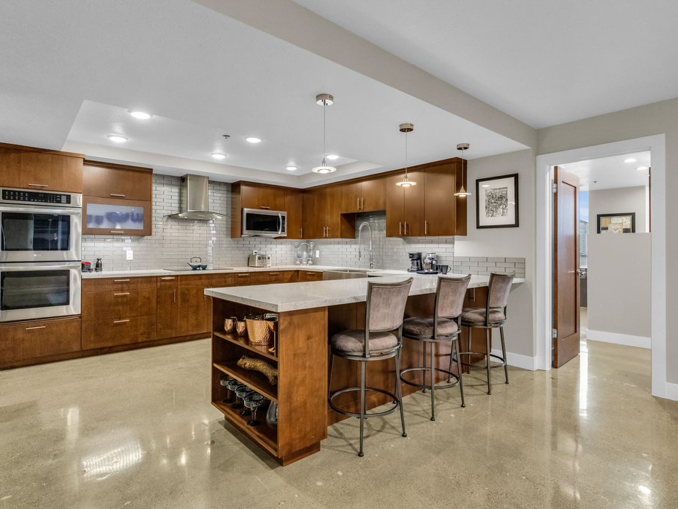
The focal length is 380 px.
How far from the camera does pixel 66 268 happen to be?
4.11 meters

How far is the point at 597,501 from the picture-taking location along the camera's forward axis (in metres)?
1.86

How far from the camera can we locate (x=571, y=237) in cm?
432

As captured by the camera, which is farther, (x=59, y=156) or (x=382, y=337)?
(x=59, y=156)

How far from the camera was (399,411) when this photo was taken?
288 cm

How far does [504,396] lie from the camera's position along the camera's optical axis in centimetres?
318

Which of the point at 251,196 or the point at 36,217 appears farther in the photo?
the point at 251,196

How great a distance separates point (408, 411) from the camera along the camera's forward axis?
9.40 feet

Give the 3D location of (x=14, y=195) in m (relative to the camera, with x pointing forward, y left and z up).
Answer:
(3.85, 3.28, 0.59)

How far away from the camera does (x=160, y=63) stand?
6.99 ft

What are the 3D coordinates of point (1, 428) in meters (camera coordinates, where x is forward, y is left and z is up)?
(2.58, 2.28, -1.17)

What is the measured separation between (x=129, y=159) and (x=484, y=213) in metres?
4.28

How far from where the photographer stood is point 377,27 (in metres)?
2.17

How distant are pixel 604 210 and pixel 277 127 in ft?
21.8

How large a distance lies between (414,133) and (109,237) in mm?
4117

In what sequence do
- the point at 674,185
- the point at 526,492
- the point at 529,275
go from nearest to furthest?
the point at 526,492 < the point at 674,185 < the point at 529,275

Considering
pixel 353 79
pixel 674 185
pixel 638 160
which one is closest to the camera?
pixel 353 79

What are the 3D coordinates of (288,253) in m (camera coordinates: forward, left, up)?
(6.99, 0.93, 0.01)

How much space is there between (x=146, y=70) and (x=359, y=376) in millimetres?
2389

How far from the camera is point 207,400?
3077 mm

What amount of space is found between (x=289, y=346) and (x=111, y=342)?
132 inches

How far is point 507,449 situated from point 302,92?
2593mm

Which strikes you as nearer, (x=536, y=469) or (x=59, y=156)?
(x=536, y=469)
